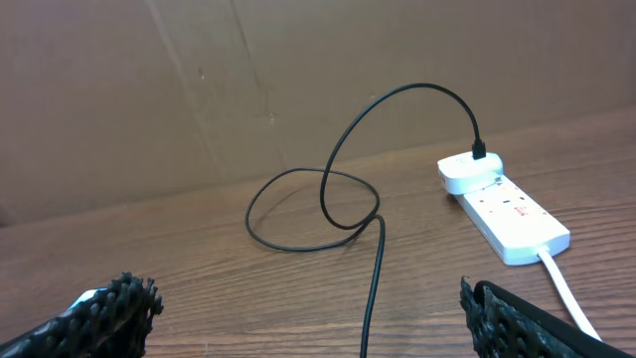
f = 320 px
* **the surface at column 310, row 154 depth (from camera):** 638 millimetres
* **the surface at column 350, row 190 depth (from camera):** 520 millimetres
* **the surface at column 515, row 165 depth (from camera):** 457 millimetres
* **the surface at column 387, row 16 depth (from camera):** 510 millimetres
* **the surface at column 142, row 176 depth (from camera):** 712 millimetres
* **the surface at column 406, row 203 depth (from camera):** 446 millimetres
